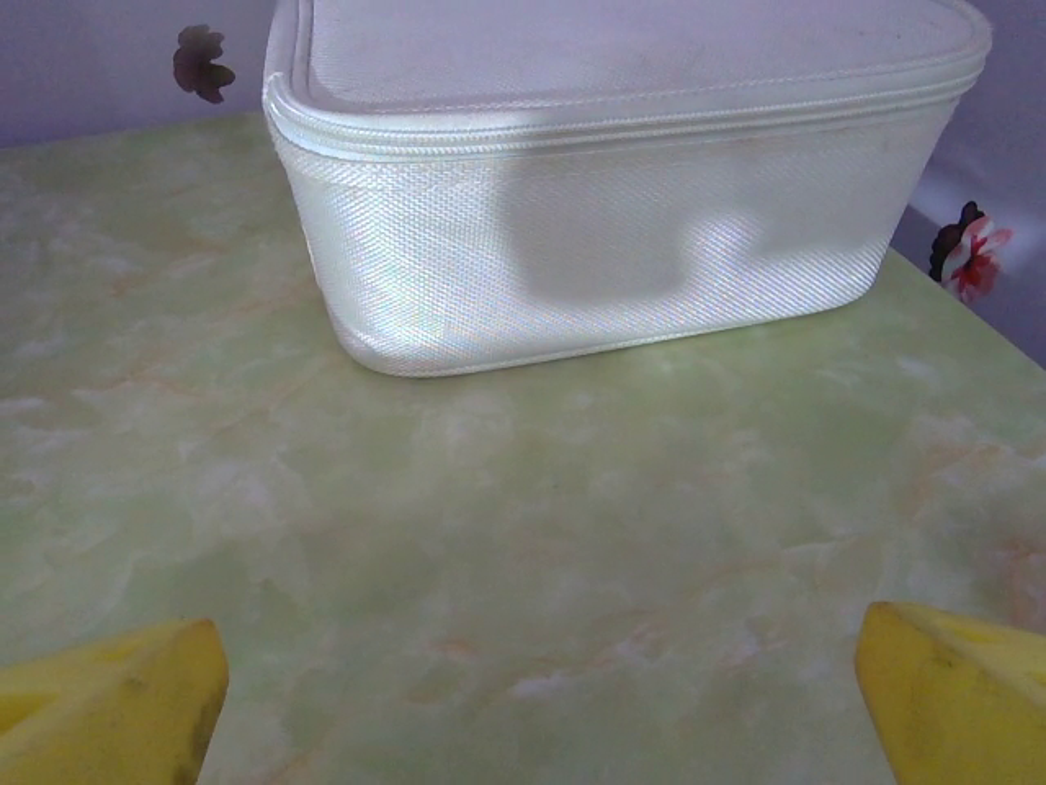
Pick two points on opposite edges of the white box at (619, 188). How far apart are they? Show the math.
Real size ≈ 20.1 cm
Edges: (291, 188), (912, 188)
Size in pixels = 912 - 291 = 621 px
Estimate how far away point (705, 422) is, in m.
0.211
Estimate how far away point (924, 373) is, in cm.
22.6
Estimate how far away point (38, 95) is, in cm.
35.3
